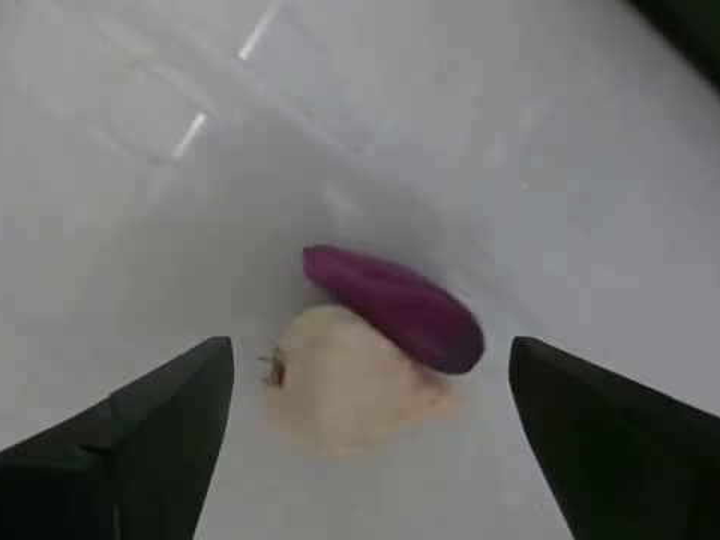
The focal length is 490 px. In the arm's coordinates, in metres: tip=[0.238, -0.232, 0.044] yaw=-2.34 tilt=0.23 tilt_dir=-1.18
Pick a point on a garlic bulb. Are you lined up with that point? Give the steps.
Garlic bulb: at (350, 393)
Where the gripper would land: (358, 326)
Offset right in the image ~ -0.002 m
Offset up in the image ~ -0.016 m
Image right, in the arm's axes = (cos(yaw), sin(yaw)) = (cos(-2.34), sin(-2.34)) = (-0.696, -0.718)
Image up, in the arm's axes = (-sin(yaw), cos(yaw)) = (0.718, -0.696)
Move = offset right * image right + offset up * image up = -0.002 * (-0.696, -0.718) + (-0.016) * (0.718, -0.696) = (-0.010, 0.013) m
Goal = tip + move = (0.238, -0.232) + (-0.010, 0.013) = (0.228, -0.219) m
Length of the move = sqrt((-0.010)**2 + 0.013**2) = 0.016 m
Lined up (within 0.02 m)? 0.016 < 0.02, so yes
